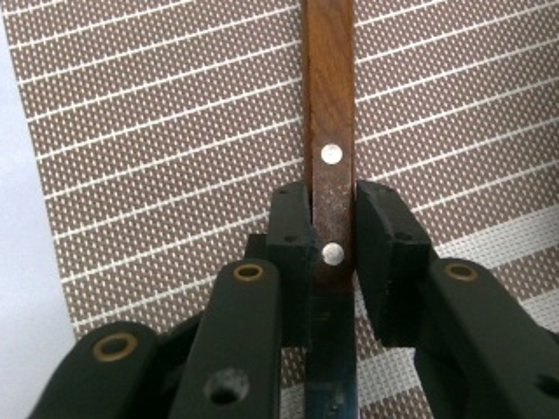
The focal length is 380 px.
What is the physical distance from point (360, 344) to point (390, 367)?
0.053 feet

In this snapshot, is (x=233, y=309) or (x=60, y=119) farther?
(x=60, y=119)

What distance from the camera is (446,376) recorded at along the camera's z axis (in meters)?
0.066

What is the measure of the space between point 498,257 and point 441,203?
0.075 ft

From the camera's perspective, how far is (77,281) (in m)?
0.110

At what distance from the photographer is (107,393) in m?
0.051

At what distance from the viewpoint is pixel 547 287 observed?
0.351ft

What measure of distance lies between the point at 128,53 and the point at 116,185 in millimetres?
45

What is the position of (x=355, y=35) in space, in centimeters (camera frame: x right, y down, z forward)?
(2.5, -5.7, 12.4)

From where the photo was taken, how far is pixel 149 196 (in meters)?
0.115

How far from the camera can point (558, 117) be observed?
11.7cm

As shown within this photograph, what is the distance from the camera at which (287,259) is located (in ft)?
0.244

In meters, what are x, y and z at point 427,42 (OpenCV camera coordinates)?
(0.049, -0.055, 0.123)

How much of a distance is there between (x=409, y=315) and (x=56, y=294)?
9.6cm

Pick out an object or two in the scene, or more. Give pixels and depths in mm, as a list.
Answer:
- knife (329, 112): 95 mm

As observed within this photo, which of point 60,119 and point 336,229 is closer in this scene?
point 336,229

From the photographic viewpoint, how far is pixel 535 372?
1.89 inches

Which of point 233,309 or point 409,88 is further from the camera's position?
point 409,88
